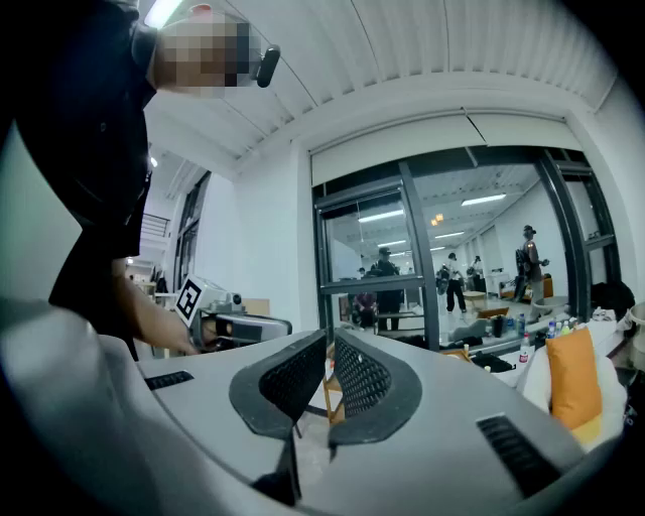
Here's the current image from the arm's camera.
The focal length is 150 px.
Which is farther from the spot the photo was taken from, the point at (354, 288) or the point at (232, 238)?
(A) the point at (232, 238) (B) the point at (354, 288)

A

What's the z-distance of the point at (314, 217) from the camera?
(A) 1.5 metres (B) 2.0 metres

A

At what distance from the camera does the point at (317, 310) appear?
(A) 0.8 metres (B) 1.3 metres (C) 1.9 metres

B

